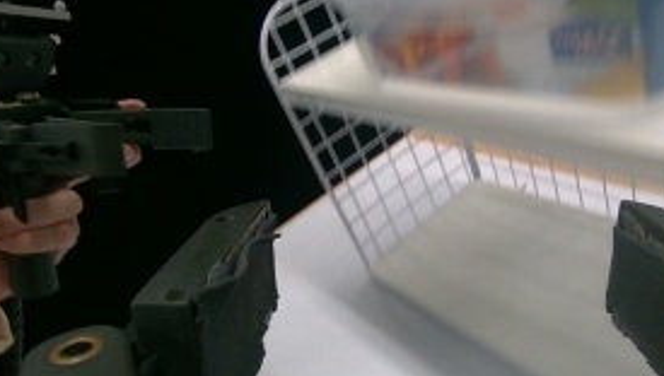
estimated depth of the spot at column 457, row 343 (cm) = 39.2
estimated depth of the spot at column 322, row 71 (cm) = 41.4
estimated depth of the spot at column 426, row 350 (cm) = 40.0
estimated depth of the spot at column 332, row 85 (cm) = 37.8
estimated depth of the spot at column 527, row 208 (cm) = 47.3
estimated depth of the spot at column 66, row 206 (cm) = 33.7
